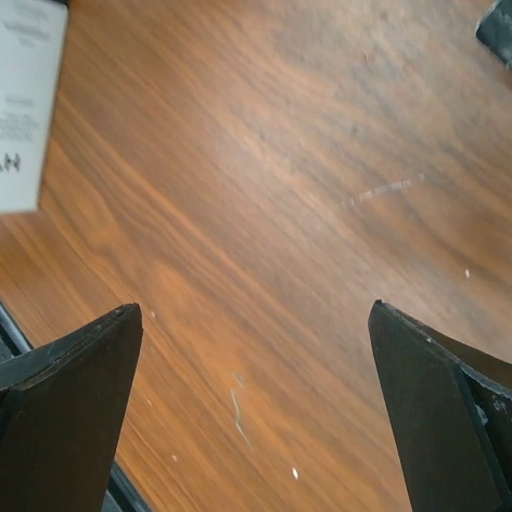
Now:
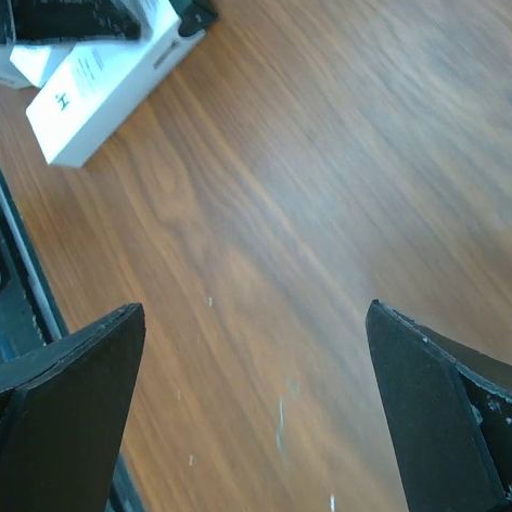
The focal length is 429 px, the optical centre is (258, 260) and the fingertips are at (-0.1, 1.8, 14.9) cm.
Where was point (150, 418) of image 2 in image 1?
[132, 427]
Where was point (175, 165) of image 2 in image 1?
[91, 193]
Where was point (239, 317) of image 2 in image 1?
[180, 325]
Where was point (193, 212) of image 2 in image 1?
[118, 235]
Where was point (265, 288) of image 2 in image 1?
[195, 295]
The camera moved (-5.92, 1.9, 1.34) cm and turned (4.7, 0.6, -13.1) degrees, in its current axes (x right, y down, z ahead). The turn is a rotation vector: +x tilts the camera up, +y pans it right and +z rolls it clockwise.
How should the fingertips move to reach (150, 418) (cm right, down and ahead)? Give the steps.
In image 1: (132, 427)
Lens distortion: small
With the camera's turn undone = (132, 427) rotated by (-4.7, -0.6, 13.1) degrees = (83, 434)
Shift in x = 83 - 150 = -67 px
Pixels from centre = 83 - 258 = -175 px
Depth = (focal length · move right - pixels from centre · move ahead) / shift = (429 · (-5.92) - (-175) · 1.34) / (-67) = (-2539.68 - (-234.5)) / (-67) = -2305.18 / (-67) = 34.4 cm
Right of the camera = (x - centre x) · depth / focal length = (150 - 258) · 34.4 / 429 = -8.7 cm
Down from the camera = (y - centre y) · depth / focal length = (418 - 260) · 34.4 / 429 = 12.7 cm
Offset = (right, down, depth) - fingertips = (-8.7, 12.7, 34.4) - (-0.1, 1.8, 14.9) = (-8.6, 10.9, 19.5) cm
Is that point where the fingertips would close? no
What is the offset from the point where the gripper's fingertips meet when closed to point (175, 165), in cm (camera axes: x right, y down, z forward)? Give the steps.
In image 1: (91, 193)
Lens distortion: small
With the camera's turn undone = (91, 193) rotated by (-4.7, -0.6, 13.1) degrees = (103, 192)
Shift in x = 103 - 175 = -72 px
Pixels from centre = 103 - 258 = -155 px
Depth = (focal length · move right - pixels from centre · move ahead) / shift = (429 · (-5.92) - (-155) · 1.34) / (-72) = (-2539.68 - (-207.7)) / (-72) = -2331.98 / (-72) = 32.4 cm
Right of the camera = (x - centre x) · depth / focal length = (175 - 258) · 32.4 / 429 = -6.3 cm
Down from the camera = (y - centre y) · depth / focal length = (165 - 260) · 32.4 / 429 = -7.2 cm
Offset = (right, down, depth) - fingertips = (-6.3, -7.2, 32.4) - (-0.1, 1.8, 14.9) = (-6.2, -9.0, 17.5) cm
Is that point where the fingertips would close? no
